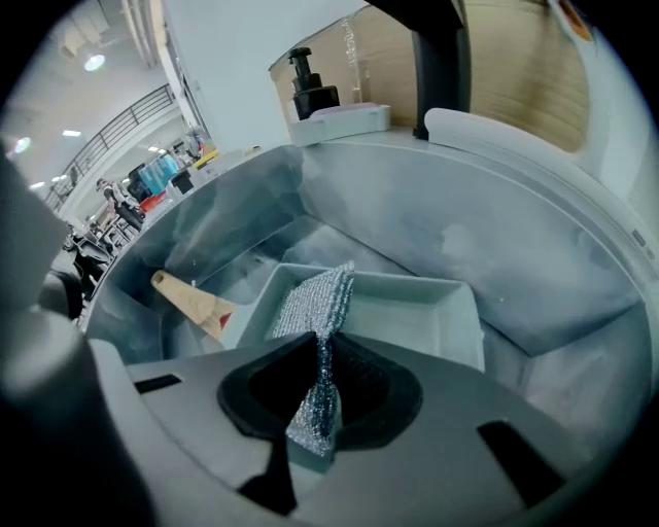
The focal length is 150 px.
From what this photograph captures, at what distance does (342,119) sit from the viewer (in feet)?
0.434

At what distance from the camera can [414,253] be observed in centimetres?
15.1

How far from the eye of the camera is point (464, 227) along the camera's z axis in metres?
0.092

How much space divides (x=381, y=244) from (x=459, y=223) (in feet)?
0.319

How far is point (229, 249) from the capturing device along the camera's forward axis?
23.2cm

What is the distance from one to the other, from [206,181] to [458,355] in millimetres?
344

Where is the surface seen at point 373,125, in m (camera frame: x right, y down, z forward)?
(0.050, -0.151, 0.140)

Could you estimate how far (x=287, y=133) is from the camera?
40.9 cm

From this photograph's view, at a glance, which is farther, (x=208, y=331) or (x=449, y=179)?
(x=208, y=331)

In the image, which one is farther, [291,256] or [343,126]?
[291,256]

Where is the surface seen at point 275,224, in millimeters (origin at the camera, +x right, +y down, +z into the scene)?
(-98, -61, 272)

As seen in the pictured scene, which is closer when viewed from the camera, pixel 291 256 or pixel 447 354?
pixel 447 354

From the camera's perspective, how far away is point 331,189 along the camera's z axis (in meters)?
0.192

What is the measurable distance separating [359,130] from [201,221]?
0.239 meters

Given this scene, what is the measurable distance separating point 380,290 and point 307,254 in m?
0.119

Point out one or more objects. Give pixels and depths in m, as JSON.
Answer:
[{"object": "pan", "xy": [412, 309], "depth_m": 0.143}, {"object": "scrubber", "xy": [313, 309], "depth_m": 0.120}]

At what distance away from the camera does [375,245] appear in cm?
19.6

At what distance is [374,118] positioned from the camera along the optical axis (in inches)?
5.33
